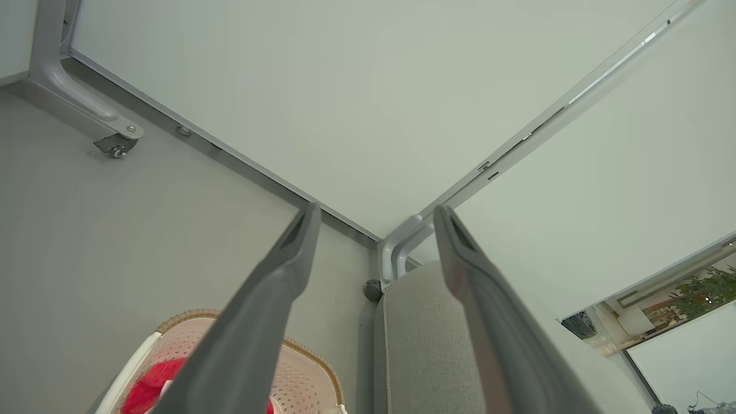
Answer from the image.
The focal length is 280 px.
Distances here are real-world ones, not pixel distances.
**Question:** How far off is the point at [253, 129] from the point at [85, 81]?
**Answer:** approx. 407 millimetres

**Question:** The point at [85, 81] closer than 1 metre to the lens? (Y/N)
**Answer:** Y

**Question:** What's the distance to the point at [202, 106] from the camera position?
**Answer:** approx. 669 millimetres

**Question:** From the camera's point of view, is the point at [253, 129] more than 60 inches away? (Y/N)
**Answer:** N

